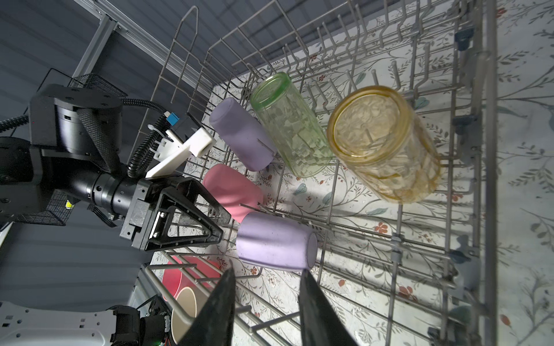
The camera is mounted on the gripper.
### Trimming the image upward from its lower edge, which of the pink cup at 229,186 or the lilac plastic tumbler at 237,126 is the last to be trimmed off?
the lilac plastic tumbler

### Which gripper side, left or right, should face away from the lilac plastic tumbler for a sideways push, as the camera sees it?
right

